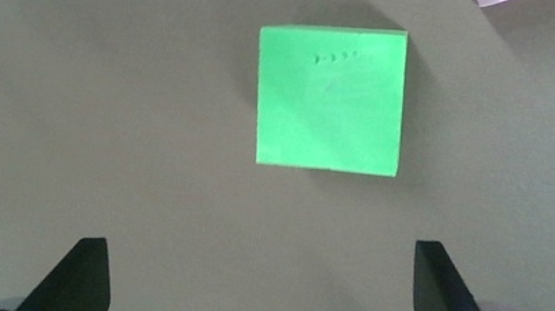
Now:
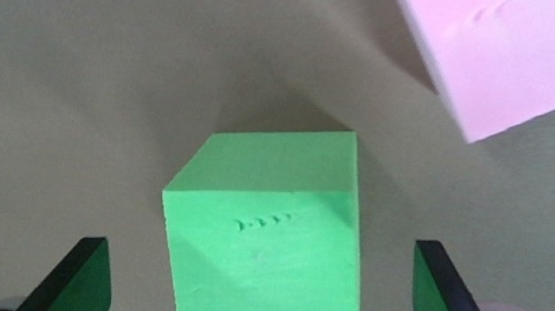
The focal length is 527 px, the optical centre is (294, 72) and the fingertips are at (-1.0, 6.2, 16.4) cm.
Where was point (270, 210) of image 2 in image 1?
[341, 47]
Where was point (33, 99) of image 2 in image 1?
out of view
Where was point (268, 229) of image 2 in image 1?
[337, 63]
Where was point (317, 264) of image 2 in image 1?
[372, 94]
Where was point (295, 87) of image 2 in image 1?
out of view
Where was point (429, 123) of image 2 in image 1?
[467, 27]
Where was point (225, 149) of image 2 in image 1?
[303, 24]
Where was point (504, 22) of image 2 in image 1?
out of view
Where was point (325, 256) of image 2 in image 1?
[379, 88]
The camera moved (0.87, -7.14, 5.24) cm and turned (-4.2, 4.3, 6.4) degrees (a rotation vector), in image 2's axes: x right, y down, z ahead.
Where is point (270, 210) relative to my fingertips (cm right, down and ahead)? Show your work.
Same point in image 1: (341, 47)
Lens distortion: small
Without the rotation = (341, 47) rotated by (4.2, -4.3, -6.4) degrees = (296, 5)
Parallax in y = 5 - 210 = -205 px
Pixels from centre = 5 - 72 = -67 px
Depth = (focal length × move down - pixels from centre × move ahead) / parallax = (527 × (-7.14) - (-67) × 5.24) / (-205) = (-3762.78 - (-351.08)) / (-205) = -3411.7 / (-205) = 16.6 cm
Right of the camera = (x - centre x) × depth / focal length = (270 - 294) × 16.6 / 527 = -0.8 cm
Down from the camera = (y - centre y) × depth / focal length = (210 - 72) × 16.6 / 527 = 4.3 cm
From the fingertips = (right, down, depth) - fingertips = (-0.8, 4.3, 16.6) - (-1.0, 6.2, 16.4) = (0.2, -1.9, 0.2) cm
Would the fingertips close on that exact spot? no
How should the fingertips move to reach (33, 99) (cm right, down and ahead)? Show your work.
Same point in image 1: out of view, so can't triangulate
Estimated depth ≈ 23.5 cm
Right of the camera = (x - centre x) × depth / focal length = (33 - 294) × 23.5 / 527 = -11.6 cm
Down from the camera = (y - centre y) × depth / focal length = (99 - 72) × 23.5 / 527 = 1.2 cm
From the fingertips = (right, down, depth) - fingertips = (-11.6, 1.2, 23.5) - (-1.0, 6.2, 16.4) = (-10.6, -5.0, 7.1) cm
Would the fingertips close on that exact spot? no
